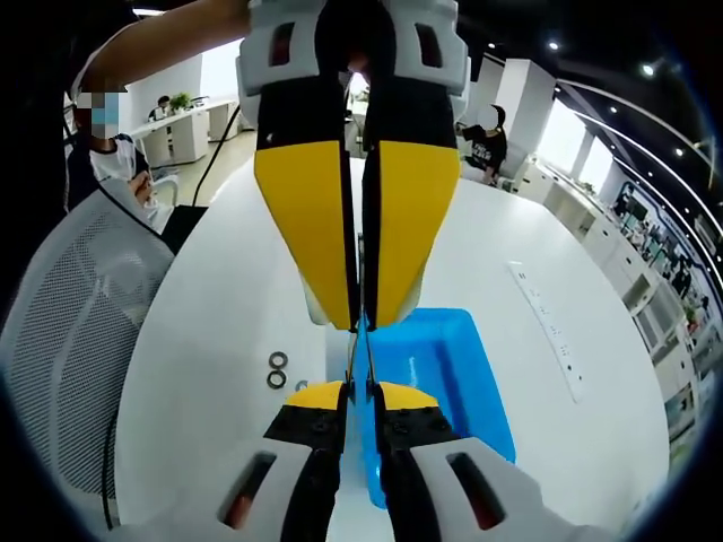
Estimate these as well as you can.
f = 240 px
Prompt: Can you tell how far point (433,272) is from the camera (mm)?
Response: 345 mm

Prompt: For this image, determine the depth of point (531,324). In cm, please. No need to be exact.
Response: 30 cm

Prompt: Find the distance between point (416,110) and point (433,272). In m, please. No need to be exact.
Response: 0.31 m

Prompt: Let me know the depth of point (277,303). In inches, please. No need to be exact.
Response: 10 in

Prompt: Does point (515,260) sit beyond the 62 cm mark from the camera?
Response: no

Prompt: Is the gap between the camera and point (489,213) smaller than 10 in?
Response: no

